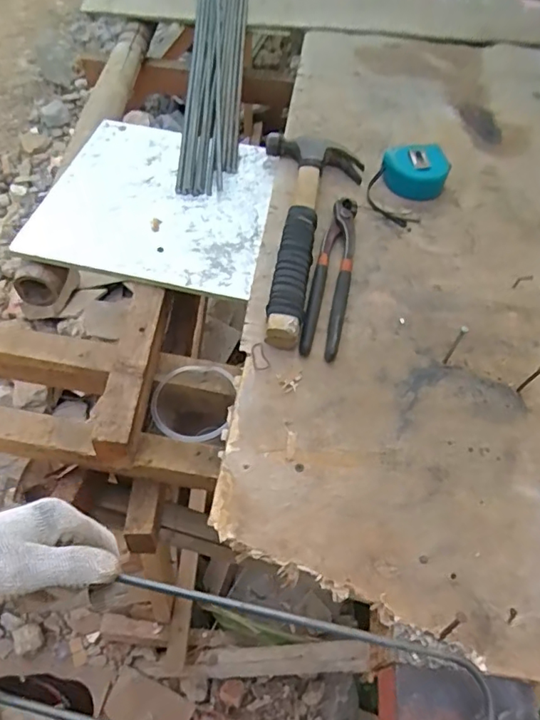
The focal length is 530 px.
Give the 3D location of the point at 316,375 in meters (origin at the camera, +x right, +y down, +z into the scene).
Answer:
(0.045, 0.015, 0.514)

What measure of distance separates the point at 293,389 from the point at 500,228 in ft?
1.166

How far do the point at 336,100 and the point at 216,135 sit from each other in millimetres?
195

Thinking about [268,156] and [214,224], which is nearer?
[214,224]

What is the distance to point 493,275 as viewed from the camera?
0.602 metres

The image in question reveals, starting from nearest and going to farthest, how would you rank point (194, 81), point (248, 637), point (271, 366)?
point (271, 366) < point (194, 81) < point (248, 637)

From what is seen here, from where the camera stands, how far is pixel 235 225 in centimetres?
64.1

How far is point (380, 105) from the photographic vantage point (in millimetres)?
812

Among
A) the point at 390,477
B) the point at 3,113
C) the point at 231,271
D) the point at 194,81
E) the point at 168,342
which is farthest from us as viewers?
the point at 3,113

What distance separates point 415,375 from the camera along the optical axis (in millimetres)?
519

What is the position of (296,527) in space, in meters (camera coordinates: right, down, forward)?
(0.022, 0.135, 0.427)

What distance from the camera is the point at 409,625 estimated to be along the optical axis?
388 mm

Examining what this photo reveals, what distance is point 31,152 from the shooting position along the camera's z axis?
232.1 cm

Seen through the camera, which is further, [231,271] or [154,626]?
[154,626]

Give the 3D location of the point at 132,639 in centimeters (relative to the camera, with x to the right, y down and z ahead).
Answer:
(-32.1, 65.1, 123.2)

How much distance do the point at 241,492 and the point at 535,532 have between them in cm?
24.3

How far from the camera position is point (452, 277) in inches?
23.52

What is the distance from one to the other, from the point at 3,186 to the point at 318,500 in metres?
2.180

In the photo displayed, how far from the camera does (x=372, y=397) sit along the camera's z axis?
0.503m

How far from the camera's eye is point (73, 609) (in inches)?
49.99

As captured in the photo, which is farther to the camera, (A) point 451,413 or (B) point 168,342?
(B) point 168,342

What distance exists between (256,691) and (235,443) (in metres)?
1.003

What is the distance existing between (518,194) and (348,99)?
298mm
